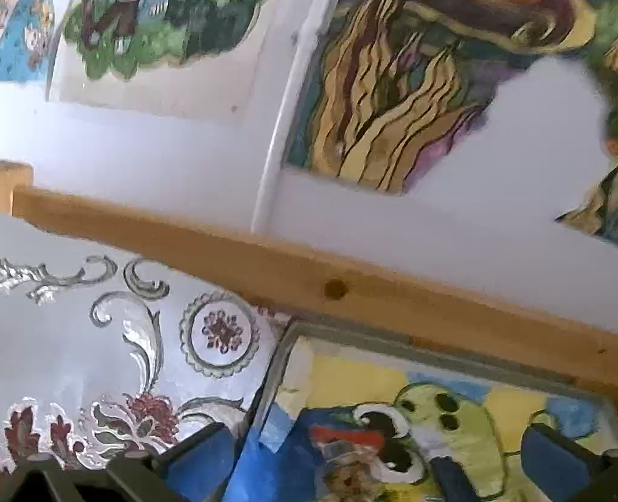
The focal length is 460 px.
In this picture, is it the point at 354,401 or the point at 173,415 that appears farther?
the point at 354,401

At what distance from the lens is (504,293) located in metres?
0.458

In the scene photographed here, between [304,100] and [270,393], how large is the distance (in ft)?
0.910

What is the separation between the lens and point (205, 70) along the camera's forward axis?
43.8 centimetres

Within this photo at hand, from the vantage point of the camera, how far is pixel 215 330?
13.39 inches

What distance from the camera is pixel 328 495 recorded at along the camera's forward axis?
0.279 meters

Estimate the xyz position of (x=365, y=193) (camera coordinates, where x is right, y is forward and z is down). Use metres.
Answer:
(0.056, 0.453, -0.058)

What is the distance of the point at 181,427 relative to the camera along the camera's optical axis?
0.909 feet

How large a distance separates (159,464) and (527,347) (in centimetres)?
40.0

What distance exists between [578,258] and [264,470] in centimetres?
39.3

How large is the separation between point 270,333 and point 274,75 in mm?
252

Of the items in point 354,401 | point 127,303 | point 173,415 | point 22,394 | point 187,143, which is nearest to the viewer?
point 22,394

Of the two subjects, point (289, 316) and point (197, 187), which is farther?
point (197, 187)

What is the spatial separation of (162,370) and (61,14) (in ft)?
1.486

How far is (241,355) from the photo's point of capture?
0.341m

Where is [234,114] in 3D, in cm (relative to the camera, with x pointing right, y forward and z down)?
(-7.9, 44.6, -14.0)

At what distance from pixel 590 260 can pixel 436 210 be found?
0.189m

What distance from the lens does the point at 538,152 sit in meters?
0.416

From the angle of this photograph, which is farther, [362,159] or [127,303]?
[362,159]

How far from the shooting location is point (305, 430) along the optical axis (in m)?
0.339

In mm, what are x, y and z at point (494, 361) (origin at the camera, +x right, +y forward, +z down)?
(183, 410, 107)

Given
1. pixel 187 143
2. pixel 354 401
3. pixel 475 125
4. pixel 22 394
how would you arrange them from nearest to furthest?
pixel 22 394 < pixel 354 401 < pixel 475 125 < pixel 187 143

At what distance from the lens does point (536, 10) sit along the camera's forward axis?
376 millimetres
